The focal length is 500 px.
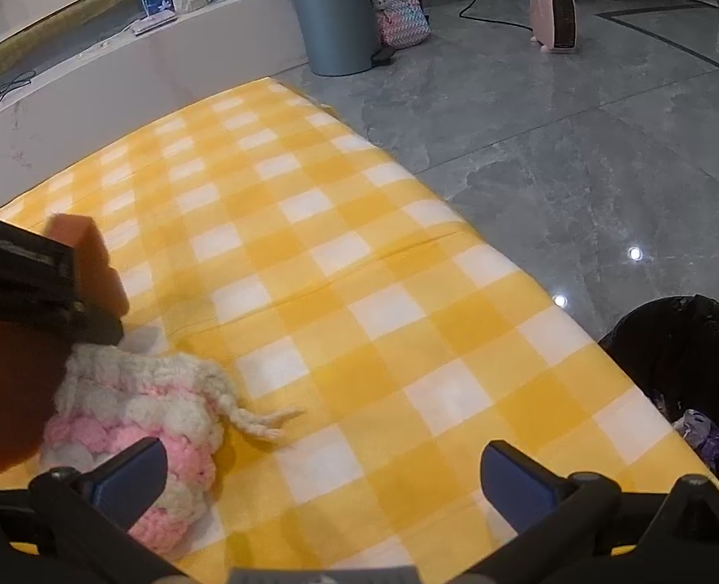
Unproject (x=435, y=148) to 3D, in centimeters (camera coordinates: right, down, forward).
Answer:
(17.5, -32.6, 110.3)

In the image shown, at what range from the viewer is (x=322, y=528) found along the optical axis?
17.6cm

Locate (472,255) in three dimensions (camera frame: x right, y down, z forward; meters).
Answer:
(0.060, -0.020, 0.262)

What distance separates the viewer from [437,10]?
1.904 m

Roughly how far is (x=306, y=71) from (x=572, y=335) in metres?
1.570

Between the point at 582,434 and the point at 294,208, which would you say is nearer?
the point at 582,434

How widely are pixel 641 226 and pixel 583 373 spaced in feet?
2.559

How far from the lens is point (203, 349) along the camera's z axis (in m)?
0.244

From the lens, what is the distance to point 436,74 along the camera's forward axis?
140.1cm

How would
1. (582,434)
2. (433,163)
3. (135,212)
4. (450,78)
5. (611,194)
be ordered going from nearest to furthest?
1. (582,434)
2. (135,212)
3. (611,194)
4. (433,163)
5. (450,78)

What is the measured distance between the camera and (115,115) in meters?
1.413

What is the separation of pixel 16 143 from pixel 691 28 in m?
2.689

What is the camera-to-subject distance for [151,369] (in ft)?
0.631

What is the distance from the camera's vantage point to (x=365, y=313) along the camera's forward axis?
24.5 cm

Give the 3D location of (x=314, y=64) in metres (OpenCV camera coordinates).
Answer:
(-0.134, -0.739, 1.504)

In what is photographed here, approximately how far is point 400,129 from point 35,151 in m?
1.149

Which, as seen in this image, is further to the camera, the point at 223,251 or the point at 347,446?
the point at 223,251

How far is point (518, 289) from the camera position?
24.1cm

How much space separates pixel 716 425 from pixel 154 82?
5.391ft

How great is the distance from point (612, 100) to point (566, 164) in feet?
1.307

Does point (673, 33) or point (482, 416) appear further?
point (673, 33)

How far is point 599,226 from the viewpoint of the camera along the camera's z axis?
0.844m

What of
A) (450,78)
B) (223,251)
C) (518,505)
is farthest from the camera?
(450,78)
